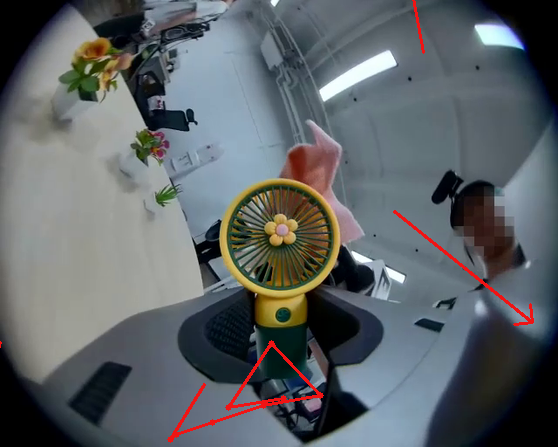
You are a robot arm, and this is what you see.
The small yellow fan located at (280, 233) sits 0.10m from the camera.
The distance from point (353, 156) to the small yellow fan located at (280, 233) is 3.42m.
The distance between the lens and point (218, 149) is 2.16m.
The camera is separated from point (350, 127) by 2.28m.
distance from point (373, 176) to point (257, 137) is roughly 2.68m
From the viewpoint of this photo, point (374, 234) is 3.03m away.
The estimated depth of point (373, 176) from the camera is 2.45m.
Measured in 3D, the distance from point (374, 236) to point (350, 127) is 2.73m.
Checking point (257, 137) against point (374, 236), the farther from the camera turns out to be point (374, 236).
